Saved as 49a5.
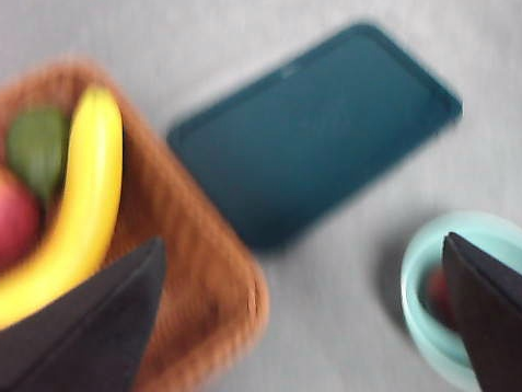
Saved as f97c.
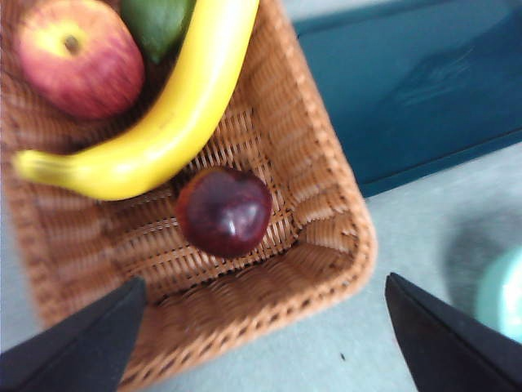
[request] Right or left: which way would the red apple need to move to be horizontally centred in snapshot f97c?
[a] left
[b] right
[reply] b
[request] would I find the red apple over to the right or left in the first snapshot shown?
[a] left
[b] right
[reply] b
